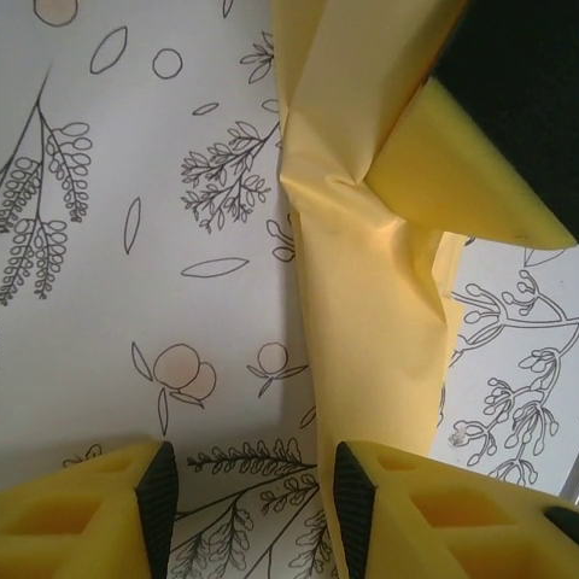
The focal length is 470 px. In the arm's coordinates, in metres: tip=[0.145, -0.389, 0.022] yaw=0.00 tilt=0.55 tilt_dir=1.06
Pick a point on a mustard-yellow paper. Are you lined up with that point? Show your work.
Mustard-yellow paper: at (354, 59)
Spot straight below the gripper: (248, 451)
Error right in the picture ≈ 0.018 m
Error up in the picture ≈ 0.080 m
Picture right, in the arm's axes = (cos(yaw), sin(yaw)) = (cos(0.00), sin(0.00)) = (1.000, 0.000)
Picture up, in the arm's axes = (-sin(yaw), cos(yaw)) = (0.000, 1.000)
Move = error right × picture right + error up × picture up = 0.018 × (1.000, 0.000) + 0.080 × (0.000, 1.000) = (0.018, 0.080) m
Target = tip + move = (0.145, -0.389) + (0.018, 0.080) = (0.163, -0.309) m
Distance to move = √(0.018² + 0.080²) = 0.082 m
Lined up (within 0.02 m)? 0.082 ≥ 0.02, so no
